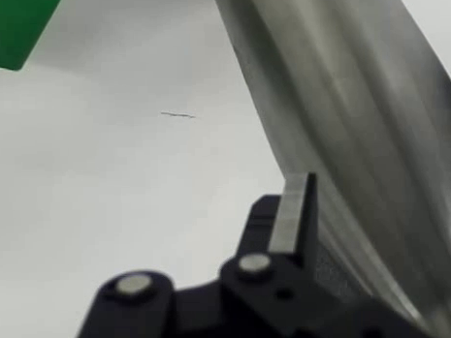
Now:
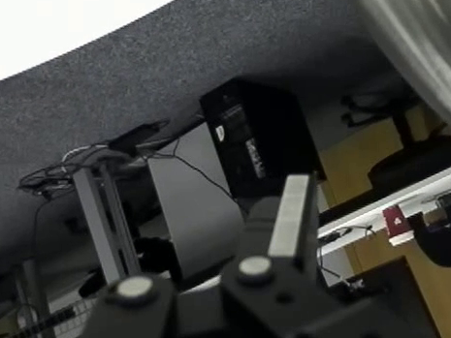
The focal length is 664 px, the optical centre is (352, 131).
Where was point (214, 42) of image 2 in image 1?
hidden
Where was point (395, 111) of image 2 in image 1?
out of view
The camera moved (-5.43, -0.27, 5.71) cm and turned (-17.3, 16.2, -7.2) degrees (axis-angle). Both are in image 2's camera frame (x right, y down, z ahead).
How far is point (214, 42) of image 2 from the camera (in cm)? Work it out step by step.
Match in image 1: hidden, so can't triangulate
Estimated depth ≈ 224.1 cm
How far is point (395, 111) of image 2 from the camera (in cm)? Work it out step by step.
Match in image 1: out of view, so can't triangulate
Estimated depth ≈ 354.6 cm
